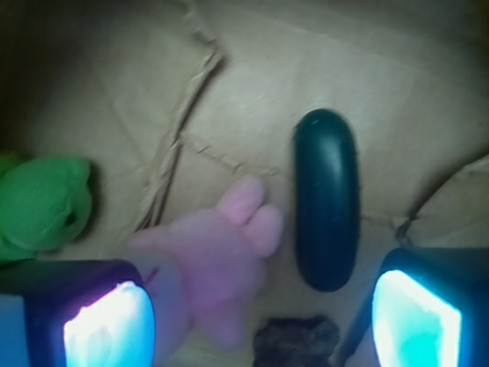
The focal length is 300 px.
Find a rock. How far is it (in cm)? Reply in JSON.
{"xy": [295, 350], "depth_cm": 12.3}
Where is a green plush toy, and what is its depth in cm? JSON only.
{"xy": [28, 206], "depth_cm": 10.3}
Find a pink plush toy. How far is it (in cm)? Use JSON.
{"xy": [211, 269], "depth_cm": 10.2}
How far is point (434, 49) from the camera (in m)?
0.125
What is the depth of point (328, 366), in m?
0.120
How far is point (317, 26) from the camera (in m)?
0.125
